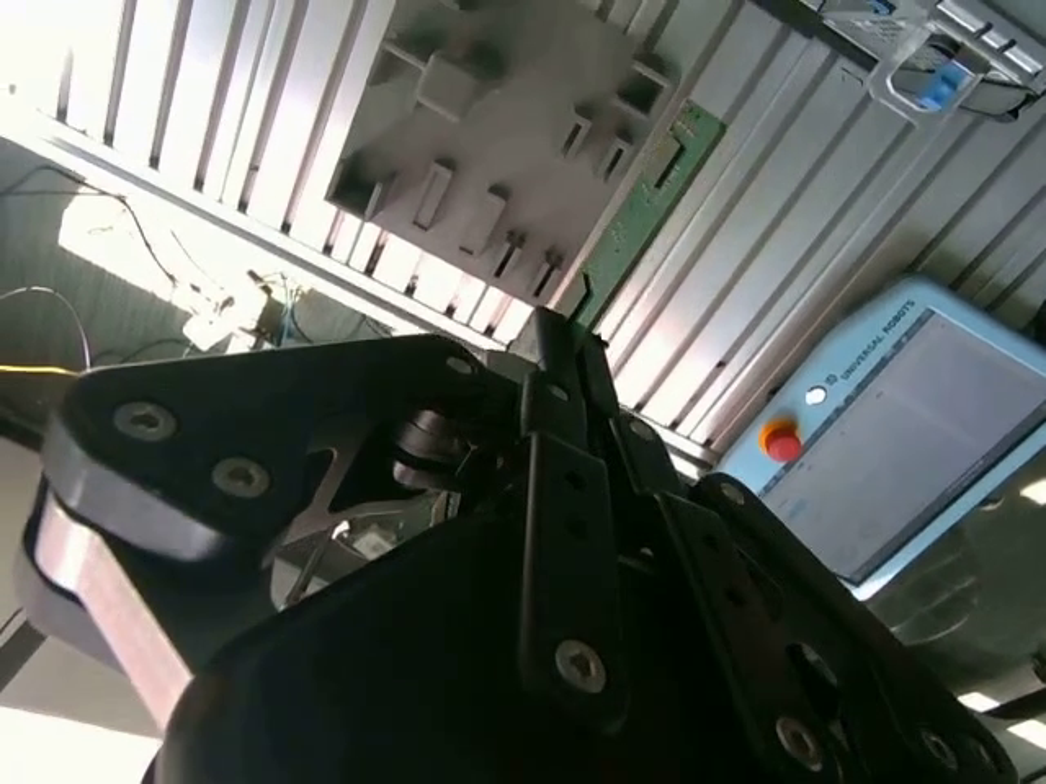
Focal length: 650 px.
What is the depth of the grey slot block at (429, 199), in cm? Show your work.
Real span ≈ 5.6 cm
Edge pixels: (419, 227), (444, 164)
Span in the image = √((444 - 419)² + (227 - 164)²) = 68 px
Distance = focal length · real span / span in the image = 650 · 5.6 / 68 = 53.5 cm
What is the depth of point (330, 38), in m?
0.482
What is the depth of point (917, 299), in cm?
50.3
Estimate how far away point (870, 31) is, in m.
0.388
